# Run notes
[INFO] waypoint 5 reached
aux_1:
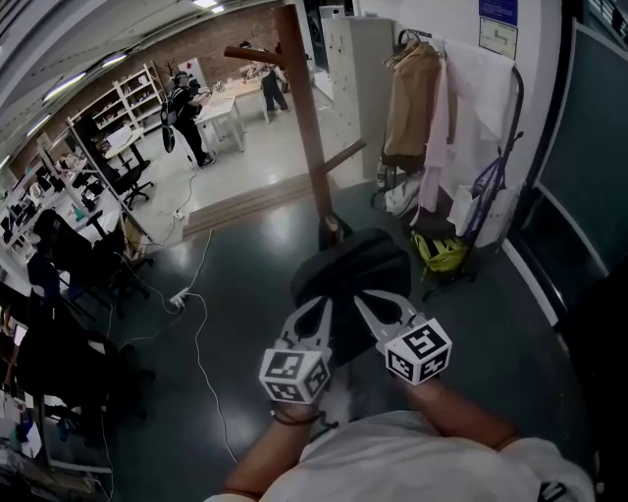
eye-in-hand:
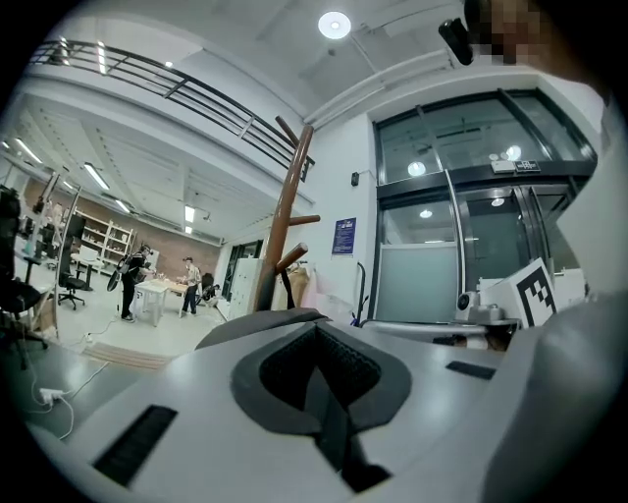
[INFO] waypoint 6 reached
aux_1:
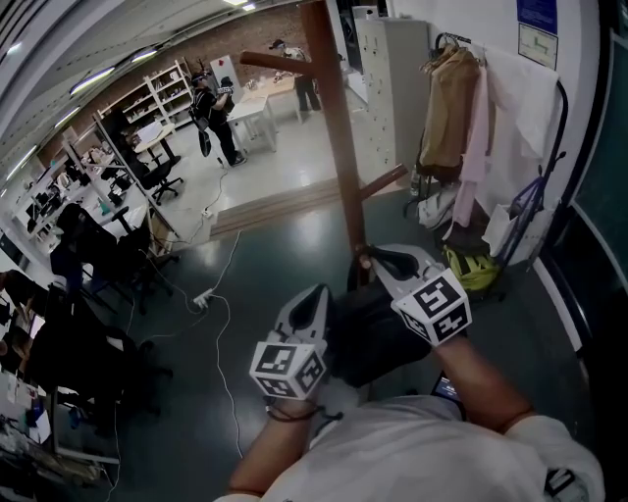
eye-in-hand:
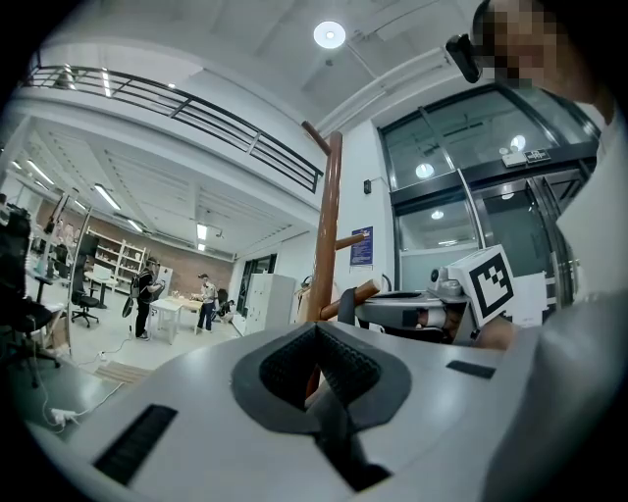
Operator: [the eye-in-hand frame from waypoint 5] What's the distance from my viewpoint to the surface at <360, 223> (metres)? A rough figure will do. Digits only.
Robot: 1.7
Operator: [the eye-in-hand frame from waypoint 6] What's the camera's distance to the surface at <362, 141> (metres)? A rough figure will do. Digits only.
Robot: 2.3
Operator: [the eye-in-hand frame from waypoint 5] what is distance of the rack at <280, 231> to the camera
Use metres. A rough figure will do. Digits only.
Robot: 0.3
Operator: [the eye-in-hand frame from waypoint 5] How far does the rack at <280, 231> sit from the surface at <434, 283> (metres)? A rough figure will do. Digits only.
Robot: 1.7
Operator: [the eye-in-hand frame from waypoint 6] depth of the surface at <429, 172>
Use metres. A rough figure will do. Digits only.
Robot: 1.7
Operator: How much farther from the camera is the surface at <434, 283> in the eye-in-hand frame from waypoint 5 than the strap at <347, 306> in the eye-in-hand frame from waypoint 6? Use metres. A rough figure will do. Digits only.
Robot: 1.1
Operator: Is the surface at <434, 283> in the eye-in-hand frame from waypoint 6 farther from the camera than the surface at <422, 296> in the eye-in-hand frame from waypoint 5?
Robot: no
